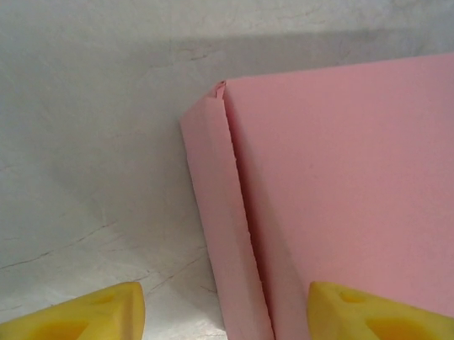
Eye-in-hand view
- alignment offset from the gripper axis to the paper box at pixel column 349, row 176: 4.4 cm right; 2.1 cm up.
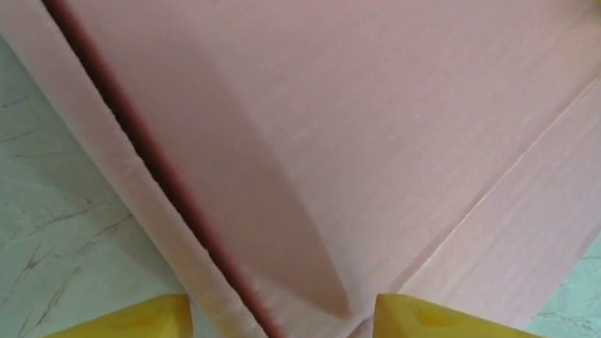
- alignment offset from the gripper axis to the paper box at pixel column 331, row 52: 0.9 cm right; 4.7 cm up.
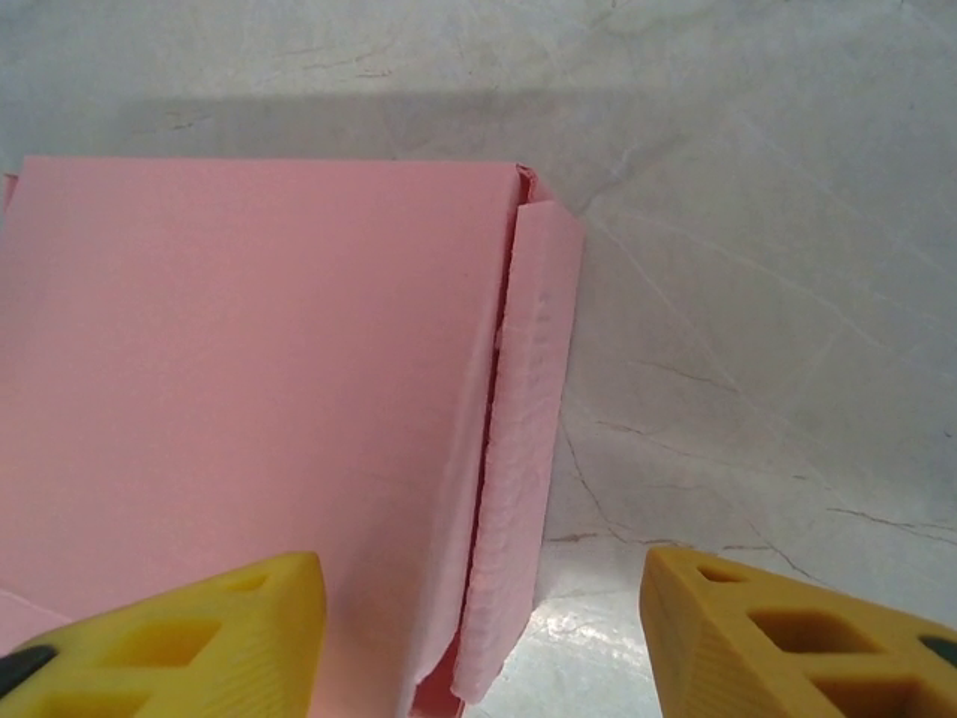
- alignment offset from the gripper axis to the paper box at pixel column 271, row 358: 4.3 cm left; 2.0 cm up.
